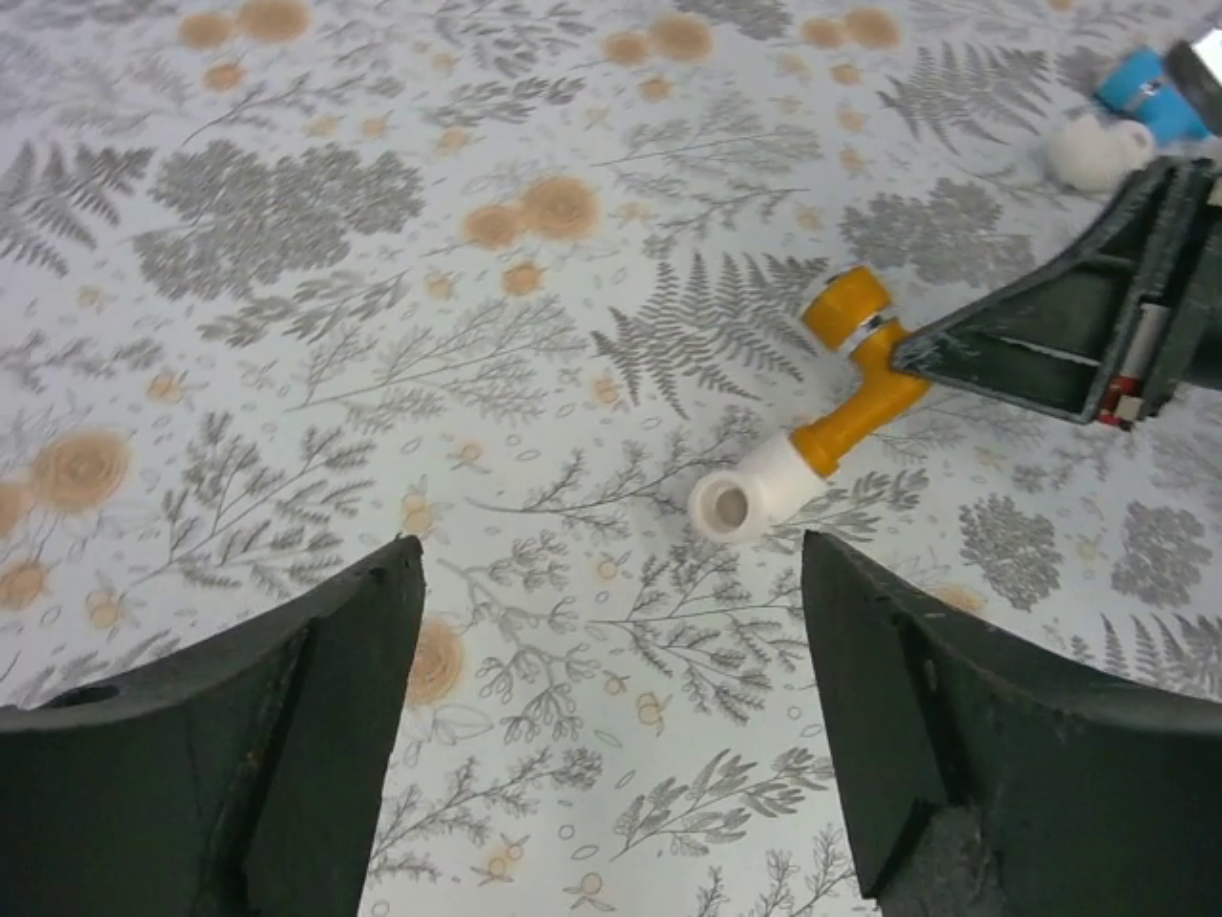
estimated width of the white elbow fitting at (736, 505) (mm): 31
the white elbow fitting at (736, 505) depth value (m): 0.358
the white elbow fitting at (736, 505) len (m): 0.059
